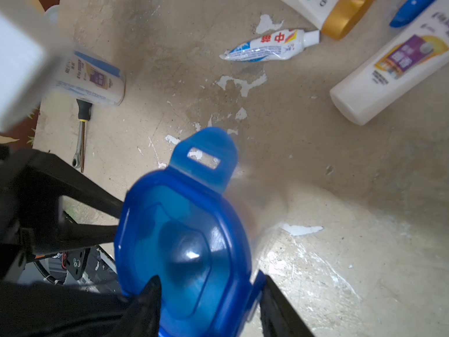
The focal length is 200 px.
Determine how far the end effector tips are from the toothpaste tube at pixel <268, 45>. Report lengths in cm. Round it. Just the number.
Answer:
22
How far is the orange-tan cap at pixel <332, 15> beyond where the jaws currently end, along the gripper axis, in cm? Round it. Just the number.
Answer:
16
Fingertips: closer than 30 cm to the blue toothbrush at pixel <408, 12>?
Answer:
Yes
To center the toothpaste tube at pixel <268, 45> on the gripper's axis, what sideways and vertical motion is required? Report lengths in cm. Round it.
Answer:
right by 6, up by 11
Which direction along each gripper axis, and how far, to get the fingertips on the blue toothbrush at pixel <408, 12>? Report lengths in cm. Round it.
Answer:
right by 16, up by 13, forward by 13
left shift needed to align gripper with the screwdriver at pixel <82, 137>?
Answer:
Yes
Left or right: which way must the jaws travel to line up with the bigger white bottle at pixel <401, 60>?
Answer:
right
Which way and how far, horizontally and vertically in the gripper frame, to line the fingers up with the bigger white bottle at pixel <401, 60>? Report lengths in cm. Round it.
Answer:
right by 14, up by 9
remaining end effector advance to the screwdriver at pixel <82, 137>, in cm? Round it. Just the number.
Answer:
33
